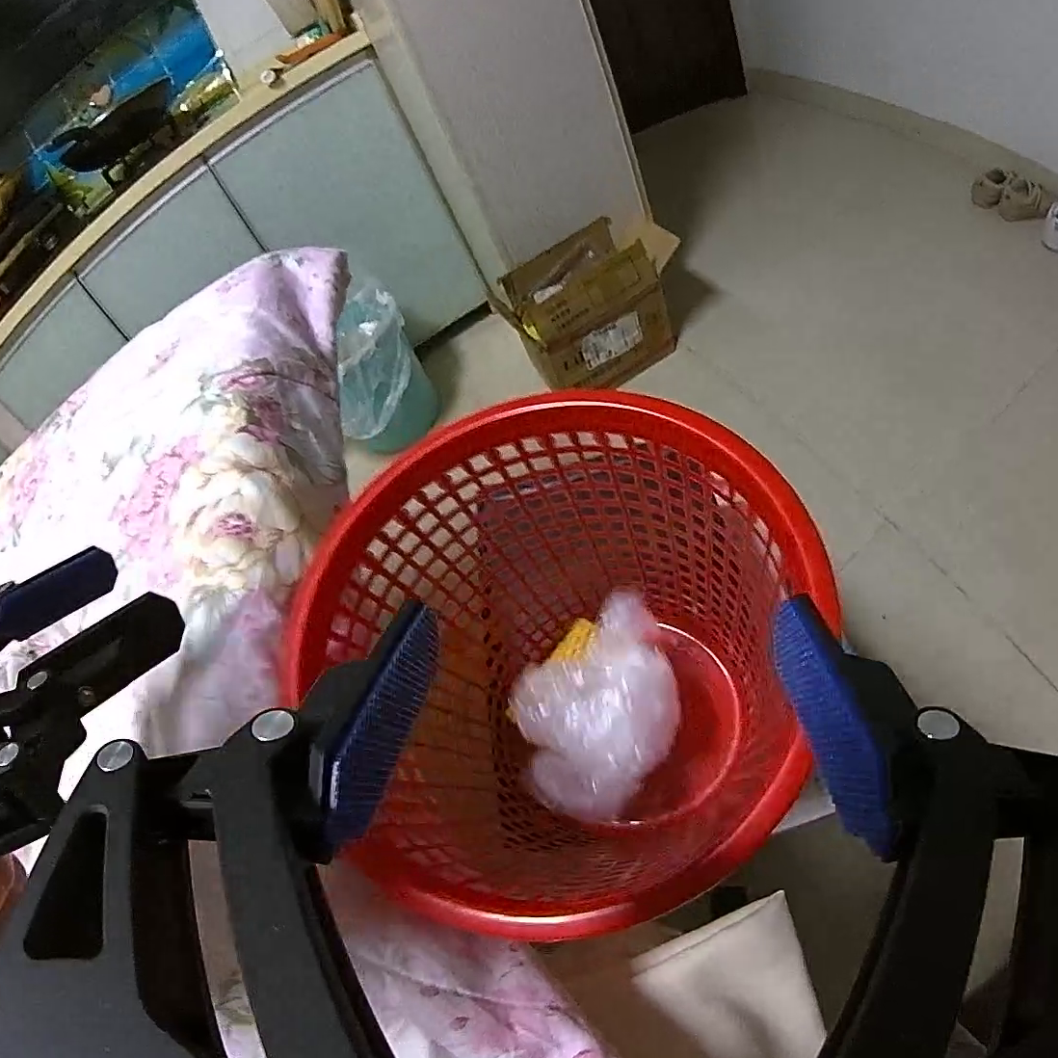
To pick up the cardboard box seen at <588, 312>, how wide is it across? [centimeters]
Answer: 28.1 cm
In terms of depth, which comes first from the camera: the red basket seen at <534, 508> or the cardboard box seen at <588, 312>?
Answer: the red basket
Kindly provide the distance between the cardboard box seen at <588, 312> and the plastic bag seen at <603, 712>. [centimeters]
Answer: 84.7 cm
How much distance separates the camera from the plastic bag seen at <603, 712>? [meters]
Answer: 0.276 m
